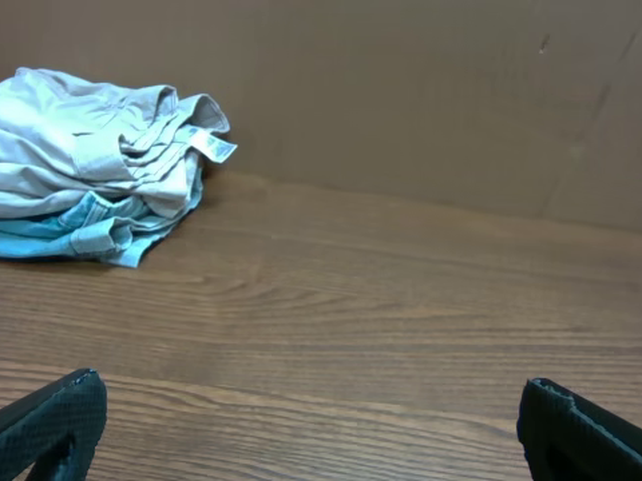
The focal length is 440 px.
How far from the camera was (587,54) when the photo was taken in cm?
51.7

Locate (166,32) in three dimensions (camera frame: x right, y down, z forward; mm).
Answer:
(-183, -247, 511)

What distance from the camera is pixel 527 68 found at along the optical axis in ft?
1.729

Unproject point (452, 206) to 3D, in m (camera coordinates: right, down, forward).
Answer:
(0.189, -0.049, 0.627)

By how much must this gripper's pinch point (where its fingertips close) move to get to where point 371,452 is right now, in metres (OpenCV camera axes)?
(0.033, 0.099, 0.176)

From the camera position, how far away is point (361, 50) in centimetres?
51.9

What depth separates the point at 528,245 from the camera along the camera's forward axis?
0.559 metres

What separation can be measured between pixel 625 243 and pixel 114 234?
25.66 inches

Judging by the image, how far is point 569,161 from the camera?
0.593 m

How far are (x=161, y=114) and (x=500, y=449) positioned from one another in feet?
1.564

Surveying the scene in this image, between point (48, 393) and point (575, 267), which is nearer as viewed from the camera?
point (48, 393)

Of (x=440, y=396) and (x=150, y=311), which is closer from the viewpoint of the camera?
(x=440, y=396)

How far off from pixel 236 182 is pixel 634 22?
1.676 feet

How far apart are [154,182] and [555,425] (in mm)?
393

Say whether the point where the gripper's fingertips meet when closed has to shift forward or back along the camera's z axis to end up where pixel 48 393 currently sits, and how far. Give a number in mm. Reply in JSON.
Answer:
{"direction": "back", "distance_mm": 17}

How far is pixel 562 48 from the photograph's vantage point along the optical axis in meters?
0.514

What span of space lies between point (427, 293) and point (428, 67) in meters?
0.282

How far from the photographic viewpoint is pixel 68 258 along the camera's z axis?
388 millimetres

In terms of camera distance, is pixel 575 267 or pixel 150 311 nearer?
pixel 150 311

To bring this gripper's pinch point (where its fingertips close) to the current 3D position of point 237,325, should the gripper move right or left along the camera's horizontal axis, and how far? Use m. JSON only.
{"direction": "left", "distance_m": 0.065}

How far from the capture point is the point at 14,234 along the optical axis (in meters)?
0.370

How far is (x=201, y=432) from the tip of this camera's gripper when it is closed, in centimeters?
20.1

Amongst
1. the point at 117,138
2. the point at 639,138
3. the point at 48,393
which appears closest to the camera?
the point at 48,393

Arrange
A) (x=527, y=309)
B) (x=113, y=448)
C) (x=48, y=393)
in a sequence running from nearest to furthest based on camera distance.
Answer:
(x=48, y=393) → (x=113, y=448) → (x=527, y=309)

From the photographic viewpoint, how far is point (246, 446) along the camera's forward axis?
26.0cm

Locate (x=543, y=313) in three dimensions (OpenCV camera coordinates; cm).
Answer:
(22.2, 7.3, 43.3)

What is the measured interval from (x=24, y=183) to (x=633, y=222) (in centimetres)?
76.9
